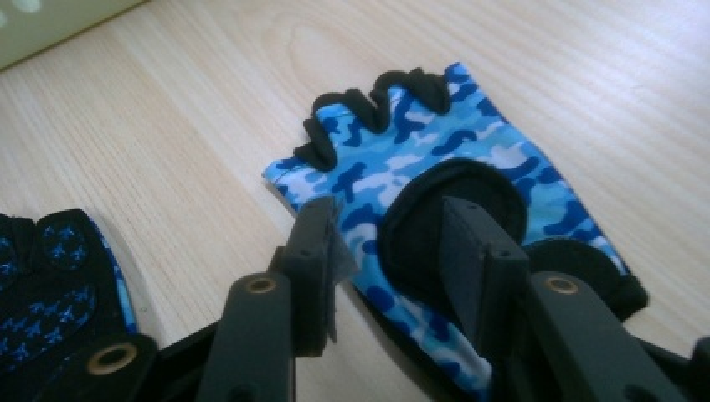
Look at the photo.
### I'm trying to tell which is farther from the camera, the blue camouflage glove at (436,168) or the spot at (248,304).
blue camouflage glove at (436,168)

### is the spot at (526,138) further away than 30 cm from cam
no

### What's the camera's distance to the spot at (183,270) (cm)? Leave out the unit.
12.4

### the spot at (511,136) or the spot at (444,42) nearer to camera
spot at (511,136)

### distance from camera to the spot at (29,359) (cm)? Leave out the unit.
10.4

